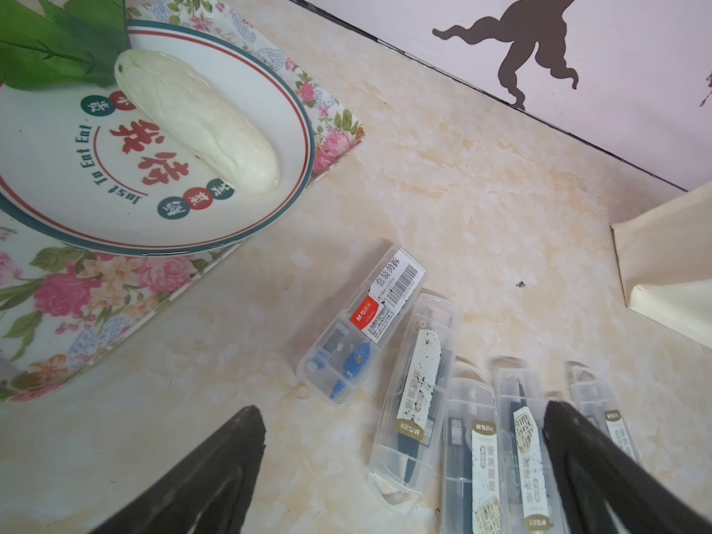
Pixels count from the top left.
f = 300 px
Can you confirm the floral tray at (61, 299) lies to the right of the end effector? no
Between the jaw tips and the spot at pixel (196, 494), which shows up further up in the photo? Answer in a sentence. The jaw tips are further up in the photo.
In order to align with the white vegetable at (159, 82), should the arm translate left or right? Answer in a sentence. The white vegetable at (159, 82) lies to the gripper's left.
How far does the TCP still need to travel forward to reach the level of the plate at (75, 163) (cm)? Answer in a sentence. The axial distance from the jaws to the plate at (75, 163) is 14 cm.
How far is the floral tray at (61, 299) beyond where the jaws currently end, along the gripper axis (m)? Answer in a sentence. The axial distance from the jaws to the floral tray at (61, 299) is 0.08 m.
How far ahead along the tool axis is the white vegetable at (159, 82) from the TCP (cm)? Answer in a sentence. Along where the gripper points, the separation between its tips and the white vegetable at (159, 82) is 16 cm.
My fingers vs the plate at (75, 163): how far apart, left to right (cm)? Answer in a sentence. Measured sideways from the fingers, the position of the plate at (75, 163) is 21 cm to the left.
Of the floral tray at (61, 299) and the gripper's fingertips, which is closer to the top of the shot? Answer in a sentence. The floral tray at (61, 299) is closer to the top edge than the gripper's fingertips.
